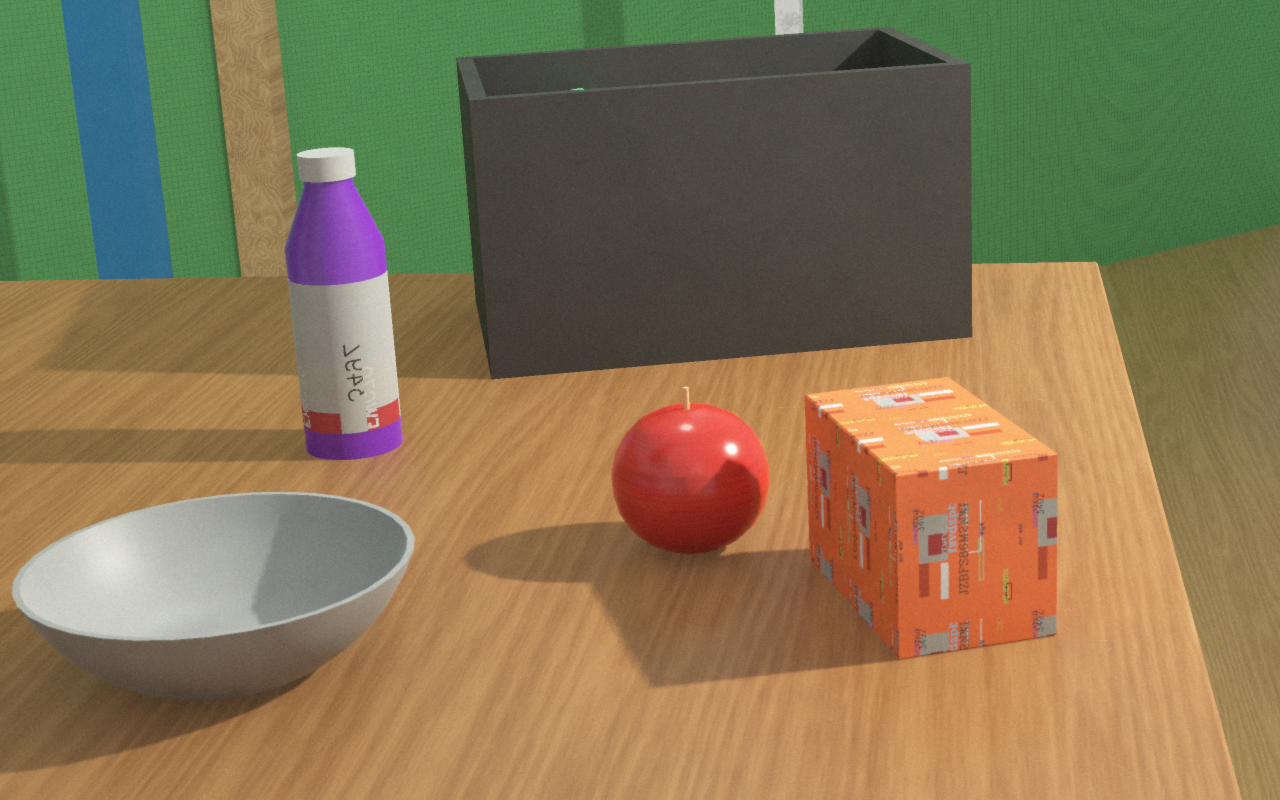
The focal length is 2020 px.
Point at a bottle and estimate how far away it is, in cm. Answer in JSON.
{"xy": [341, 314], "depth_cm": 107.2}
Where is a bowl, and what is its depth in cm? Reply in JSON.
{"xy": [216, 590], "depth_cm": 89.4}
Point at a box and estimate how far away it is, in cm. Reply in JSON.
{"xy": [932, 516], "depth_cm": 79.8}
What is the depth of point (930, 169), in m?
1.226
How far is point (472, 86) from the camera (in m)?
1.233
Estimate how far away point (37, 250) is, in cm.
357.2
